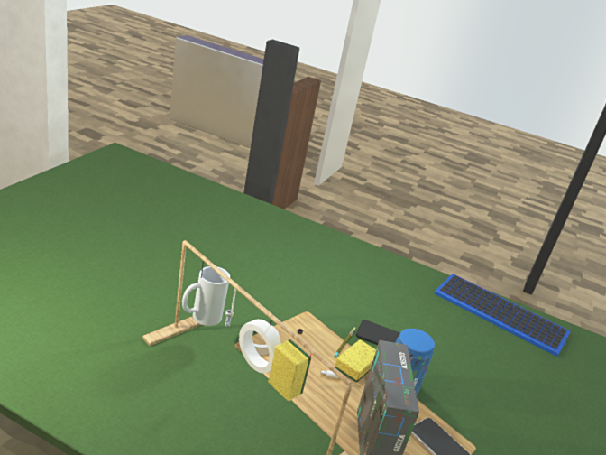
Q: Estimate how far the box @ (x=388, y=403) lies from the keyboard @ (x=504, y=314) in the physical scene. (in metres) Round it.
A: 0.8 meters
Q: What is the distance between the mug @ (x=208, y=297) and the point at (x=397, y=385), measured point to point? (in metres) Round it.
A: 0.4 meters
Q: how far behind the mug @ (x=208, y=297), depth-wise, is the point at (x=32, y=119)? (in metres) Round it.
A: 1.1 meters
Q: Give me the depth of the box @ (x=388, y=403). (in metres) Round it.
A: 1.1 meters
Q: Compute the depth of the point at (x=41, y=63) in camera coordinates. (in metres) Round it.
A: 2.3 meters
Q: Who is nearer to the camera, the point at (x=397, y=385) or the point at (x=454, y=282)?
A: the point at (x=397, y=385)
